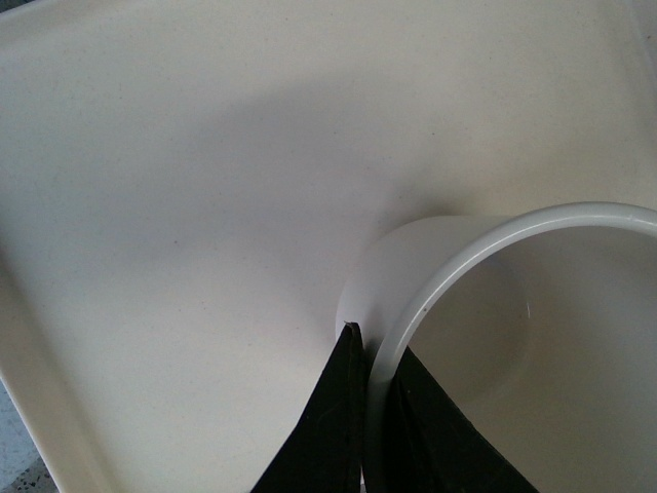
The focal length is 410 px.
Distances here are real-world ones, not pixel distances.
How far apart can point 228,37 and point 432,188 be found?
0.351 feet

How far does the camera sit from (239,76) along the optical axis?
0.171 meters

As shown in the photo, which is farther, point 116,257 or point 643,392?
point 116,257

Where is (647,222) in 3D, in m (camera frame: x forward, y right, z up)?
(0.075, 0.059, 0.006)

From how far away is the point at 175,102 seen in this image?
0.169m

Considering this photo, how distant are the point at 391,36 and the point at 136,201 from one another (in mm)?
129

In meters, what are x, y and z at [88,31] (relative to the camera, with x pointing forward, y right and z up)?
(0.165, -0.098, 0.090)

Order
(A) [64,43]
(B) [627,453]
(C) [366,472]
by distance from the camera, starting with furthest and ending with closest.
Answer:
(A) [64,43]
(B) [627,453]
(C) [366,472]

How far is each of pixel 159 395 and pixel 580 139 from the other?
21.5 cm

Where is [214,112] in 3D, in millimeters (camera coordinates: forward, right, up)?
(170, -48, 58)

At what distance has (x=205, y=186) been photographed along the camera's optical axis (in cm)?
17.1

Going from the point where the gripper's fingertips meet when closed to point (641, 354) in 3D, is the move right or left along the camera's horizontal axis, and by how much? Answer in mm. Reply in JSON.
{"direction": "right", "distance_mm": 82}

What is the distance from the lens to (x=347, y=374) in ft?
0.256

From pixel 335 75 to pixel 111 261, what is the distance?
0.399 ft

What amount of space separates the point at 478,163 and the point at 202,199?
120 millimetres

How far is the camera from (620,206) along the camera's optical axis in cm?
7.5

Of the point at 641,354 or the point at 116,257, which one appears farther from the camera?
the point at 116,257

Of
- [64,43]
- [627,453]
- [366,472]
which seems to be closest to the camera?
[366,472]

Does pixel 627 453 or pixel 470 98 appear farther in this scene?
pixel 470 98

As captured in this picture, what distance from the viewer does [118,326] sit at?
16.9 centimetres

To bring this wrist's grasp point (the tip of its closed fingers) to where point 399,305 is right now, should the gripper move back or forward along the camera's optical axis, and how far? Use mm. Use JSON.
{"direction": "back", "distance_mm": 22}

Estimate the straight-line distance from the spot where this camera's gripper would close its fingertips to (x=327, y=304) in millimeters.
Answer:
74

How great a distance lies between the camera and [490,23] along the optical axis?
0.179 meters

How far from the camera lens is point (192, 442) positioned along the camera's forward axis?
0.172 meters

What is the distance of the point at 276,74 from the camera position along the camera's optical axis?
6.77 inches

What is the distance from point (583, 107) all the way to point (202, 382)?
0.678ft

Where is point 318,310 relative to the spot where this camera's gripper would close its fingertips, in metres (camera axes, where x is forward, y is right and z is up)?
(0.074, -0.013, -0.004)
